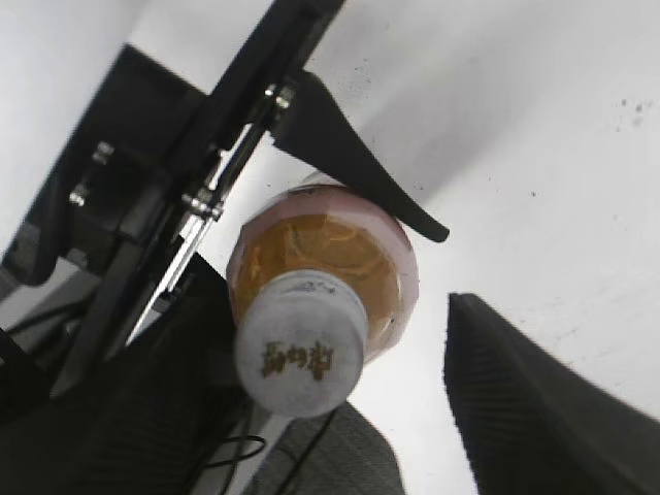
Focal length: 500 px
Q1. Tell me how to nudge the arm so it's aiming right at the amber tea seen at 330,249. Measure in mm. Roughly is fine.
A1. right: 1mm; up: 9mm

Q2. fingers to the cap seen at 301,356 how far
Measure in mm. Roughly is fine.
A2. 13mm

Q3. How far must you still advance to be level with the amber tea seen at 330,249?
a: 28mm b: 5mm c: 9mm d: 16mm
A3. a

